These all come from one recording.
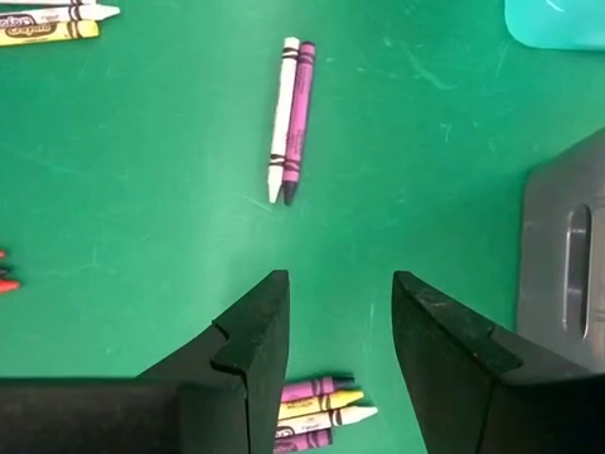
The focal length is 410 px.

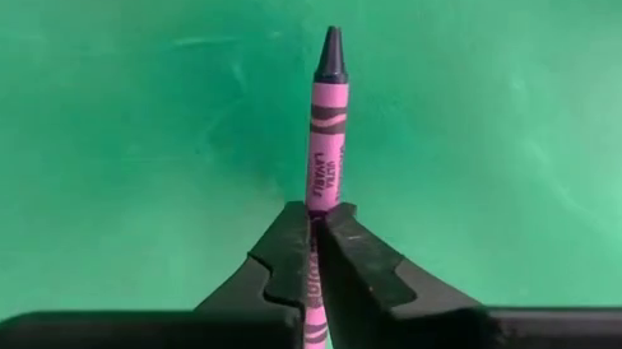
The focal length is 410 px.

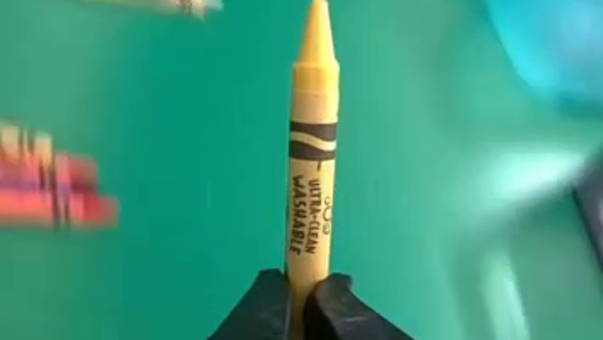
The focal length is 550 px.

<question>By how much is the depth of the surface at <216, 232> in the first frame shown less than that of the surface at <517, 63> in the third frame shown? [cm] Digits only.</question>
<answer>18.7</answer>
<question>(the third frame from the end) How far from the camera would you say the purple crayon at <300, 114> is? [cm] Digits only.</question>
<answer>22.7</answer>
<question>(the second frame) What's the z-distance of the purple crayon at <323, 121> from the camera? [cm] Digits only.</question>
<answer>9.5</answer>
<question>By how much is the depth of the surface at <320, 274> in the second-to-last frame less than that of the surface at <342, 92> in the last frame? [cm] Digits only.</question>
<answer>23.0</answer>
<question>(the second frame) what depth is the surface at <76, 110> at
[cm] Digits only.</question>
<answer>10.9</answer>
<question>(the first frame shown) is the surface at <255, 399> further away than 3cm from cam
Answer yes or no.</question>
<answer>yes</answer>
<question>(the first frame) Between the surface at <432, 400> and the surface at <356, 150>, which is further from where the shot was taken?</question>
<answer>surface at <356, 150></answer>
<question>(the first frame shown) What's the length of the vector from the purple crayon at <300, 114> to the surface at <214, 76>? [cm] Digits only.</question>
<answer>5.5</answer>
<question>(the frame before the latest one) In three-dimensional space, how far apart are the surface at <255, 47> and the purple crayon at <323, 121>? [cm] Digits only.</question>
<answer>3.4</answer>
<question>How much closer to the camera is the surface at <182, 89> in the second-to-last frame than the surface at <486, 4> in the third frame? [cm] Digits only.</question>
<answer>34.9</answer>
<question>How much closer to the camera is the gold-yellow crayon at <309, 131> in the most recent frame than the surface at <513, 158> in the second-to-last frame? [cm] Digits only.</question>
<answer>4.1</answer>
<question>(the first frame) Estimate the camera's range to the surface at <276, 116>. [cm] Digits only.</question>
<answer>22.8</answer>
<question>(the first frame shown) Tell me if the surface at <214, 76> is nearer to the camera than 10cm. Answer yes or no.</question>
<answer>no</answer>
